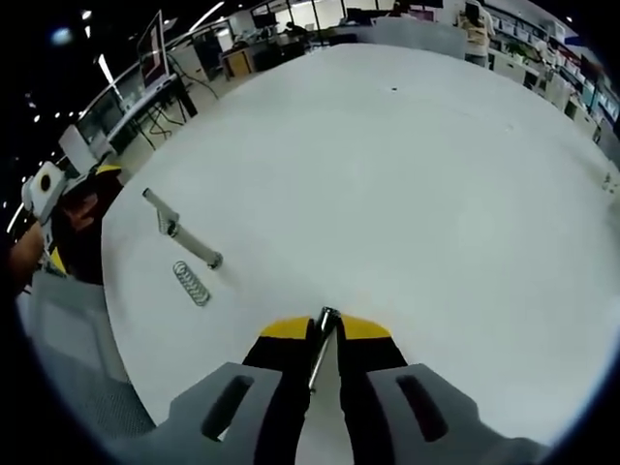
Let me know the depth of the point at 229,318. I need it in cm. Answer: Approx. 13.8 cm
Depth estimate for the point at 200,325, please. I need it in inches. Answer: Approx. 5.4 in
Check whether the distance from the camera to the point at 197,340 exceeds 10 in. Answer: No
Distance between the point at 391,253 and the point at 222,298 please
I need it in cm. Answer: Approx. 13.7 cm
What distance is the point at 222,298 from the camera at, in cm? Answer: Approx. 14.8 cm
